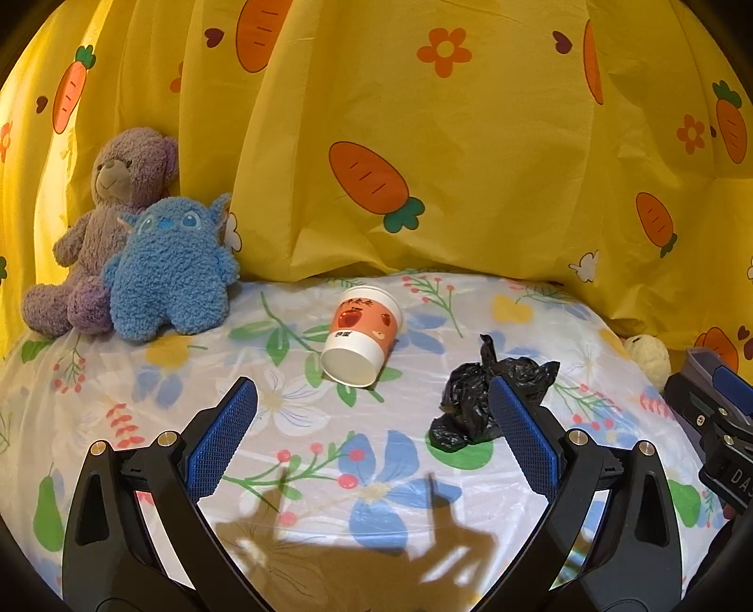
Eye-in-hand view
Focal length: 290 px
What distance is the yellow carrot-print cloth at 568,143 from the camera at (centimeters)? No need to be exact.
around 25 centimeters
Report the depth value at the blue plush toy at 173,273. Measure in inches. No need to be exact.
around 11 inches
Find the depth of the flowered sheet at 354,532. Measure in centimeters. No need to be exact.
around 14 centimeters
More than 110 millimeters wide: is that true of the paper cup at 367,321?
no
